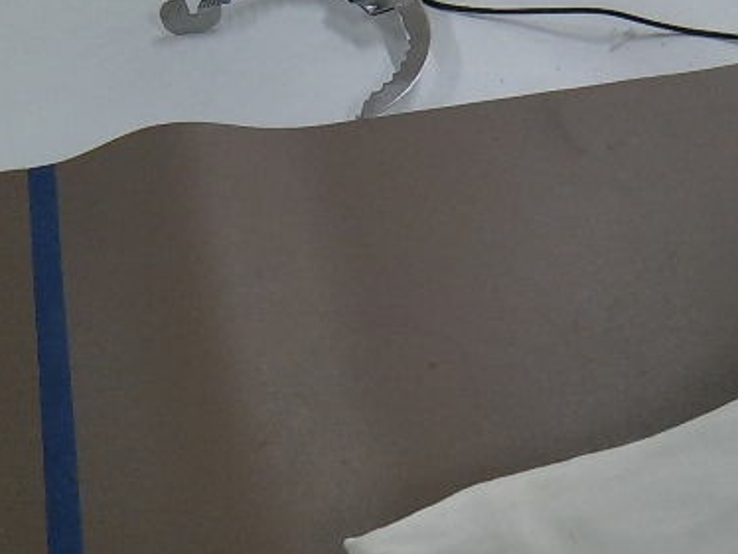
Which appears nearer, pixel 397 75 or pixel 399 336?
pixel 399 336

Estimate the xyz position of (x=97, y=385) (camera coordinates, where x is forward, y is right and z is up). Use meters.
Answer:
(0.299, -0.087, -0.035)

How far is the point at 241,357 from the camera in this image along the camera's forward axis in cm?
30.6

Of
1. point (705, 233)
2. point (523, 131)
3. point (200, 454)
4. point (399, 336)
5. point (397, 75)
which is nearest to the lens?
point (200, 454)

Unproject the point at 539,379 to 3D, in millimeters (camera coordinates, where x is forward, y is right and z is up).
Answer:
(302, 57, -34)

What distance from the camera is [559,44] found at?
0.559m

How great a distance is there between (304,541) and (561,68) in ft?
1.209

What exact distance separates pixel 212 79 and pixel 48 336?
258 mm

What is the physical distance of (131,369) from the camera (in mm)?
303

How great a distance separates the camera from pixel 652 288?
1.062 feet

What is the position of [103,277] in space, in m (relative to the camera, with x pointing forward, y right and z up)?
(0.324, -0.091, 0.000)

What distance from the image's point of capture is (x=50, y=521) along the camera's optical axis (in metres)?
0.272

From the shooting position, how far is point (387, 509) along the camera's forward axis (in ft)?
0.901

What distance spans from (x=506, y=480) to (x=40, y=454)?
0.472 feet

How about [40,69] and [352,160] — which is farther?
[40,69]

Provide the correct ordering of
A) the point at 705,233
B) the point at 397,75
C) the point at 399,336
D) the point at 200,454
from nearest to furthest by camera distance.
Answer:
the point at 200,454 < the point at 399,336 < the point at 705,233 < the point at 397,75

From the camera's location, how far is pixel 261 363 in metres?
0.304

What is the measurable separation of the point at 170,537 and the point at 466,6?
40.9 cm

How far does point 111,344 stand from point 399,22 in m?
0.322

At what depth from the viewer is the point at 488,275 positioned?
327mm

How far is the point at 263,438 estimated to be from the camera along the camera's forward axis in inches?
11.35

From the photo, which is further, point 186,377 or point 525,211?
point 525,211

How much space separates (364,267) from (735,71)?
0.188m
